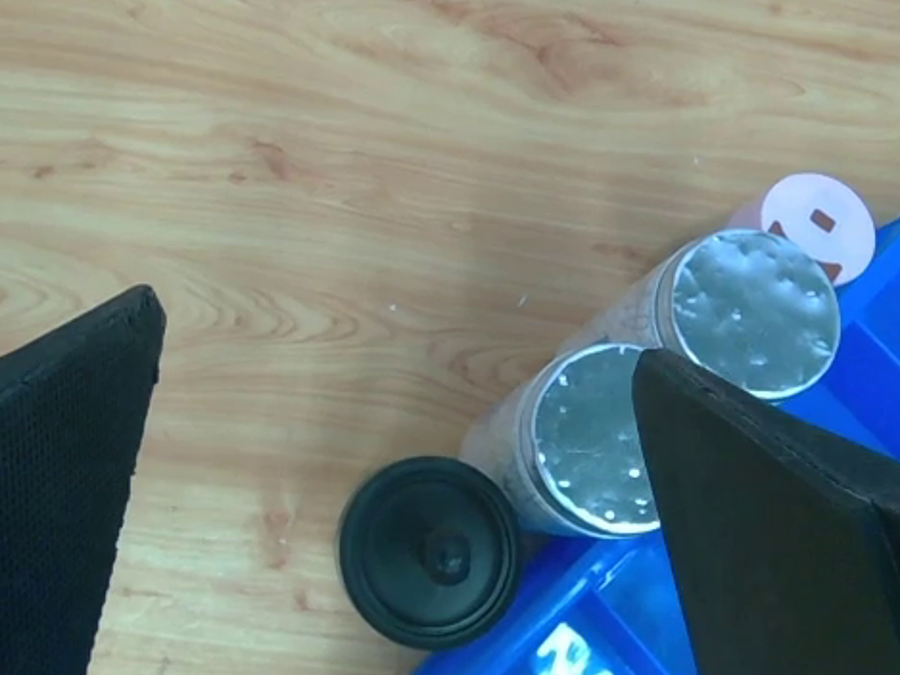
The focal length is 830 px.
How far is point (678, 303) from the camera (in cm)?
26.0
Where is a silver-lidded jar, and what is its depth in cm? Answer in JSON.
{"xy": [555, 447], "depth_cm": 24.4}
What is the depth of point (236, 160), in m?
0.423
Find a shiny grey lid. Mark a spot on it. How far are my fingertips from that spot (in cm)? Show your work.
Where the fingertips would meet: pixel (394, 357), depth ≈ 14.9 cm
Shiny grey lid: pixel (753, 294), depth ≈ 26.2 cm
Forward = object depth − fingertip depth = 26.2 − 14.9 = 11.3 cm
Right of the fingertips ≈ 11.3 cm
Down from the fingertips ≈ -0.6 cm
Total distance = √(forward² + right² + down²) = √(11.3² + 11.3² + (-0.6)²) = 16.0 cm
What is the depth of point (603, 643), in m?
0.360
